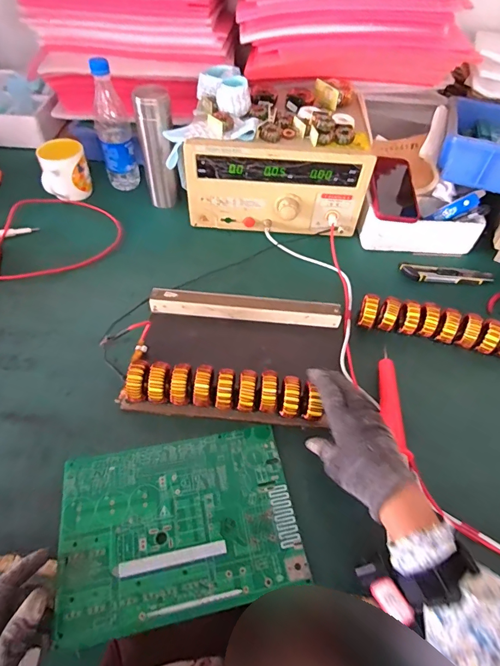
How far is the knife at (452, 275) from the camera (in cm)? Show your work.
Edges: (399, 271), (493, 280)
Actual size parallel to the image plane ≈ 17.2 cm
Size in the image = √((493 − 399)² + (280 − 271)²) = 94 px
Focal length ≈ 380 px
Depth = focal length × actual size / size in the image = 380 × 17.2 / 94 = 69.5 cm
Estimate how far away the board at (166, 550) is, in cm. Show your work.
Edges: (57, 559), (291, 497)
Actual size parallel to the image plane ≈ 27.0 cm
Size in the image = √((291 − 57)² + (559 − 497)²) = 242 px
Depth = focal length × actual size / size in the image = 380 × 27.0 / 242 = 42.4 cm
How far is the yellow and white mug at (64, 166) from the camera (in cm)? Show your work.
Edges: (64, 138), (64, 201)
Actual size parallel to the image plane ≈ 12.5 cm
Size in the image = 201 − 138 = 63 px
Depth = focal length × actual size / size in the image = 380 × 12.5 / 63 = 75.4 cm
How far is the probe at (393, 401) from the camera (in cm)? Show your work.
Edges: (385, 349), (409, 464)
Actual size parallel to the image plane ≈ 16.0 cm
Size in the image = √((409 − 385)² + (464 − 349)²) = 117 px
Depth = focal length × actual size / size in the image = 380 × 16.0 / 117 = 52.0 cm
